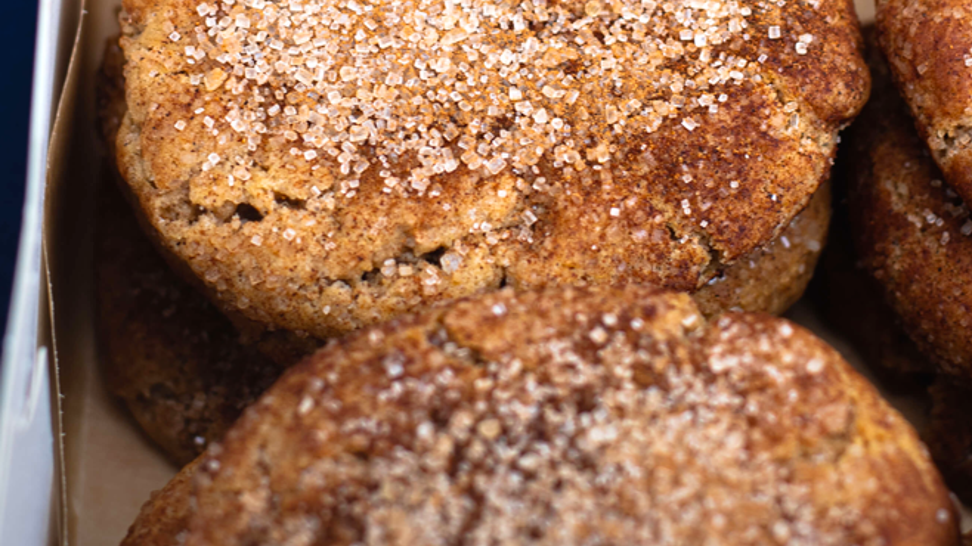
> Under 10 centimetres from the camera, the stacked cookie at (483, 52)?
no
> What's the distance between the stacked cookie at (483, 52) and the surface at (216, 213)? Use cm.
approximately 3.2 centimetres
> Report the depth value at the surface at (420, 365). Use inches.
approximately 7.7 inches
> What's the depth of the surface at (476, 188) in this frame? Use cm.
approximately 21.1 centimetres
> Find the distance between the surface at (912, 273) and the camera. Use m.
approximately 0.228 metres
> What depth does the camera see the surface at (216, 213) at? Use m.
approximately 0.212 metres
